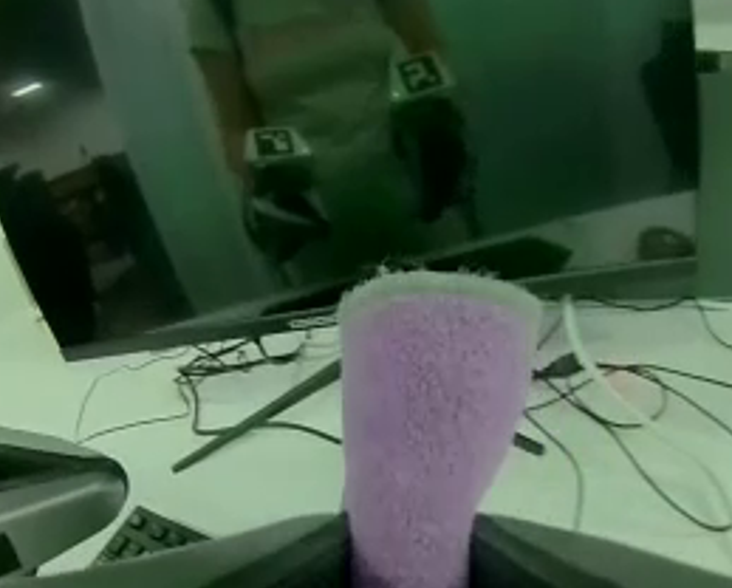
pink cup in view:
No.
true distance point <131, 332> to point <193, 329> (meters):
0.07
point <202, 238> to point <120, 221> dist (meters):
0.08
